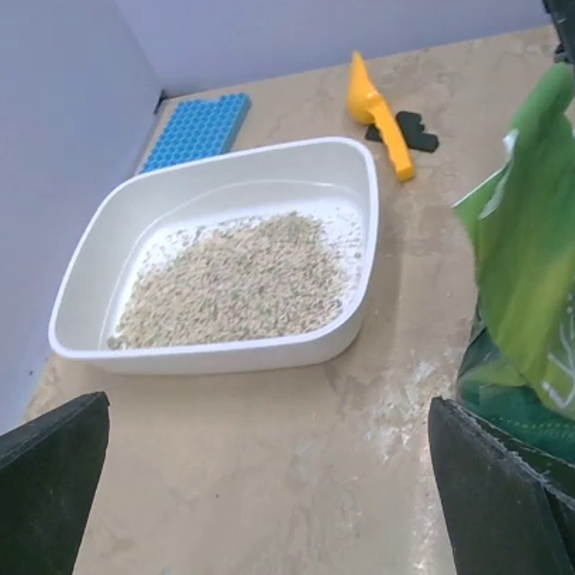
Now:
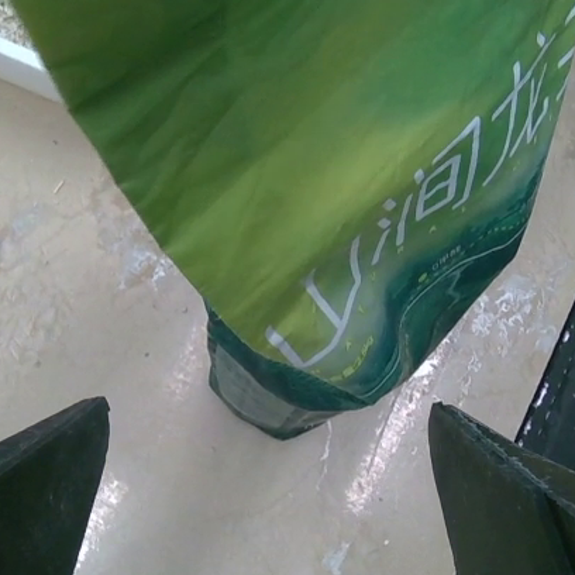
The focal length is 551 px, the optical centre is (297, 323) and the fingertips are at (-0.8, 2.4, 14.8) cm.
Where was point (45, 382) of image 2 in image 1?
[367, 545]
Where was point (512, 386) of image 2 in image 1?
out of view
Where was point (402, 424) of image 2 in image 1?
out of view
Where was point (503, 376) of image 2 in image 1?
out of view
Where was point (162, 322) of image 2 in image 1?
[424, 467]
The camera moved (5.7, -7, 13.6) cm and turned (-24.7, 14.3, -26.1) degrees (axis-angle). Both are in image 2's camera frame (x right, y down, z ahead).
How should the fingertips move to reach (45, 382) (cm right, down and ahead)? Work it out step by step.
Same point in image 1: (367, 545)
Lens distortion: small
Without the rotation = (367, 545) rotated by (24.7, -14.3, 26.1) degrees = (184, 281)
Disparity in x = 184 − 45 = 139 px
Pixels from centre = 184 − 297 = -113 px
Depth = (focal length × move right − pixels from centre × move ahead) / disparity = (551 × 5.7 − (-113) × 13.6) / 139 = (3140.7 − (-1536.8)) / 139 = 4677.5 / 139 = 33.7 cm
Right of the camera = (x − centre x) × depth / focal length = (45 − 297) × 33.7 / 551 = -15.4 cm
Down from the camera = (y − centre y) × depth / focal length = (382 − 323) × 33.7 / 551 = 3.6 cm
Offset = (right, down, depth) − fingertips = (-15.4, 3.6, 33.7) − (-0.8, 2.4, 14.8) = (-14.6, 1.2, 18.9) cm
Would the fingertips close on that exact spot? no
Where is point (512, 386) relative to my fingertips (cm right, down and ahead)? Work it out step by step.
Same point in image 1: out of view, so can't triangulate
Estimated depth ≈ 35.9 cm
Right of the camera = (x − centre x) × depth / focal length = (512 − 297) × 35.9 / 551 = 14.0 cm
Down from the camera = (y − centre y) × depth / focal length = (386 − 323) × 35.9 / 551 = 4.1 cm
Offset = (right, down, depth) − fingertips = (14.0, 4.1, 35.9) − (-0.8, 2.4, 14.8) = (14.8, 1.7, 21.1) cm
Would the fingertips close on that exact spot? no
